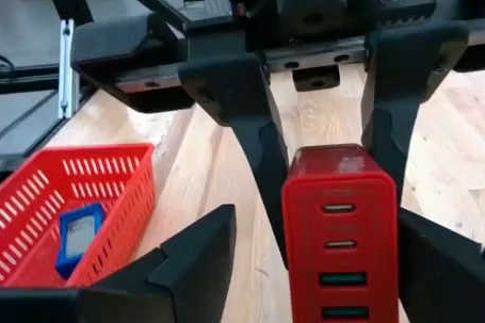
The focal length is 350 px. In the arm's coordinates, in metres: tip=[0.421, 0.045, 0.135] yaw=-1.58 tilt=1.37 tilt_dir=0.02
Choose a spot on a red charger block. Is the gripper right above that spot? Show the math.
Red charger block: pixel (341, 244)
Where the gripper would land: (306, 217)
Offset right in the image ≈ 0.007 m
Offset up in the image ≈ -0.021 m
Image right, in the arm's axes = (cos(yaw), sin(yaw)) = (cos(-1.58), sin(-1.58)) = (-0.009, -1.000)
Image up, in the arm's axes = (-sin(yaw), cos(yaw)) = (1.000, -0.009)
Move = offset right × image right + offset up × image up = 0.007 × (-0.009, -1.000) + (-0.021) × (1.000, -0.009) = (-0.021, -0.007) m
Target = tip + move = (0.421, 0.045) + (-0.021, -0.007) = (0.400, 0.038) m
Distance to move = √((-0.021)² + (-0.007)²) = 0.022 m
Lined up (within 0.02 m)? 0.022 ≥ 0.02, so no
